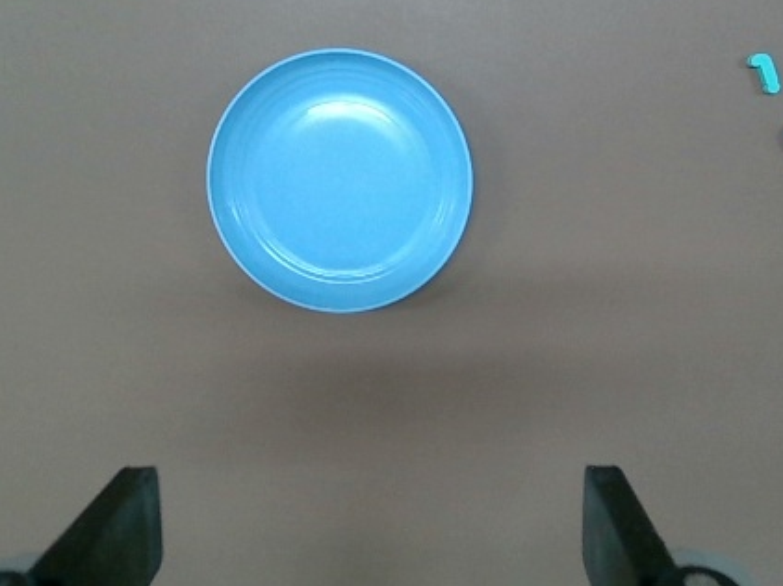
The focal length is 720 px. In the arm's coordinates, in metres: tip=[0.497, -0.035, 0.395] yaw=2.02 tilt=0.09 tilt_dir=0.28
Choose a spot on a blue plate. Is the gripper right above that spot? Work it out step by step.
Blue plate: pixel (336, 160)
Going straight down, the gripper lands at: (414, 201)
Error right in the picture ≈ -0.059 m
Error up in the picture ≈ 0.032 m
Picture right, in the arm's axes = (cos(yaw), sin(yaw)) = (cos(2.02), sin(2.02)) = (-0.434, 0.901)
Picture up, in the arm's axes = (-sin(yaw), cos(yaw)) = (-0.901, -0.434)
Move = error right × picture right + error up × picture up = -0.059 × (-0.434, 0.901) + 0.032 × (-0.901, -0.434) = (-0.003, -0.067) m
New position = tip + move = (0.497, -0.035) + (-0.003, -0.067) = (0.494, -0.102) m
Length of the move = √((-0.003)² + (-0.067)²) = 0.067 m
Lined up (within 0.02 m)? 0.067 ≥ 0.02, so no
